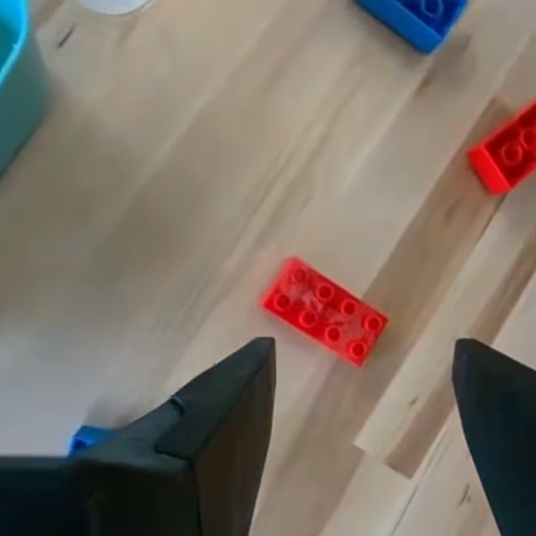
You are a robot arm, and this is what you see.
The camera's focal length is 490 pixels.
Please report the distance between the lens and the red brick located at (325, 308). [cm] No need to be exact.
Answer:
About 27 centimetres from the camera.
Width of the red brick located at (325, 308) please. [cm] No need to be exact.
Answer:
It's about 3 centimetres across.
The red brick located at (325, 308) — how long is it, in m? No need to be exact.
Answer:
It's 0.07 metres long.
